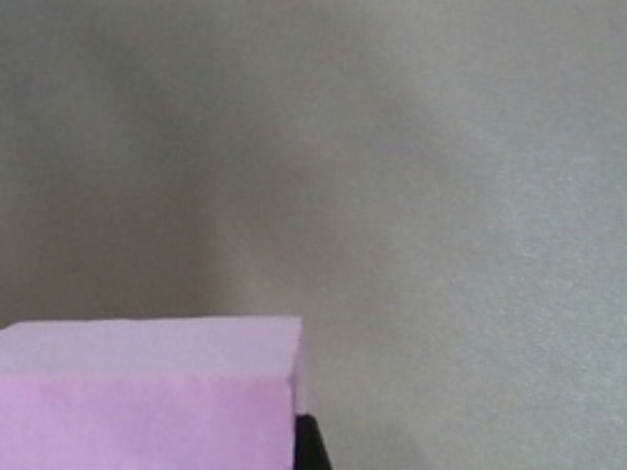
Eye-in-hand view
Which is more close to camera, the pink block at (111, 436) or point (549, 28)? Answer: the pink block at (111, 436)
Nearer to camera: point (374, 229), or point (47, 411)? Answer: point (47, 411)
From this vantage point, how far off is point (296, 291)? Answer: ~10.4 inches
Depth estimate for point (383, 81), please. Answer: ~10.1 inches
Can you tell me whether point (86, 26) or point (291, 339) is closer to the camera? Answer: point (291, 339)
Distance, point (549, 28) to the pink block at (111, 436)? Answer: ~7.0 inches
